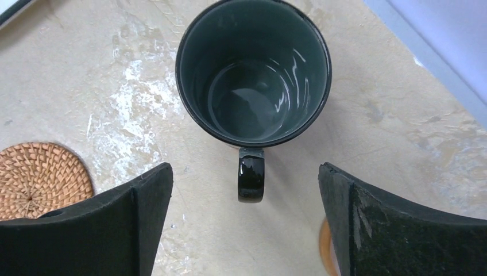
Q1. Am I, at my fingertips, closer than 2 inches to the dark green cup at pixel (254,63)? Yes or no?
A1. No.

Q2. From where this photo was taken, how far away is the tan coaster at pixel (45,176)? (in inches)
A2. 8.8 inches.

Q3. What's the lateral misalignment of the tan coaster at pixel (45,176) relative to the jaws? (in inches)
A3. 7.2 inches to the left.

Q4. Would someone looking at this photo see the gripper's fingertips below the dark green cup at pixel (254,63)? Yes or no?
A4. Yes.

